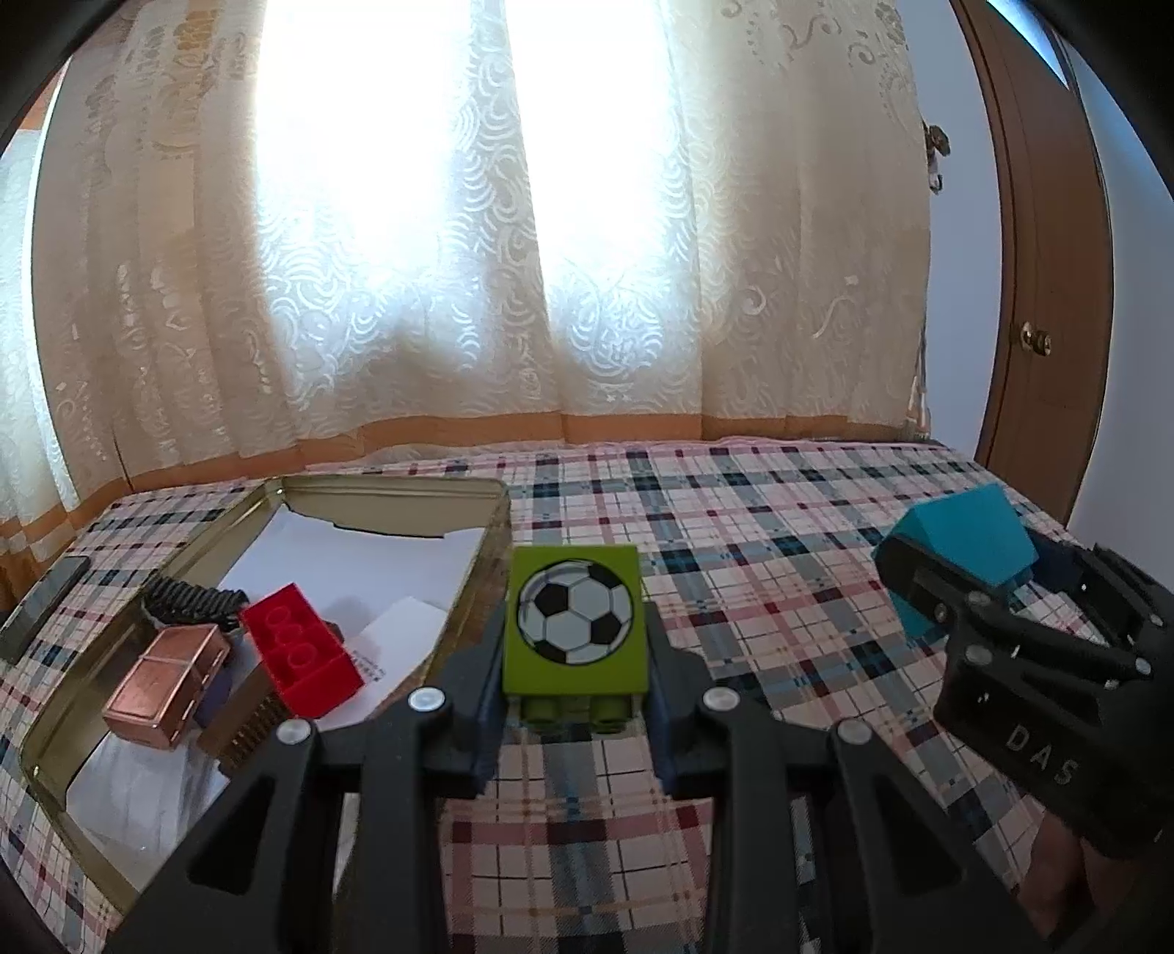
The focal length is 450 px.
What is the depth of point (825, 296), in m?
0.380
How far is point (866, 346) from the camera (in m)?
0.412
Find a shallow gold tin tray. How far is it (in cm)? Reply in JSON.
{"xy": [425, 501], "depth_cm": 28.6}
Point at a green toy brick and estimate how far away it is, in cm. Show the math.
Position in the image: (577, 637)
Endpoints: (506, 620), (644, 620)
Size in pixels = 644 - 506 = 138 px
Actual size ≈ 3.1 cm
Depth = focal length · actual size / size in pixels = 450 · 3.1 / 138 = 10.1 cm
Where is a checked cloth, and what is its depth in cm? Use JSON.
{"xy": [756, 538], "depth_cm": 29.8}
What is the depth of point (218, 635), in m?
0.158
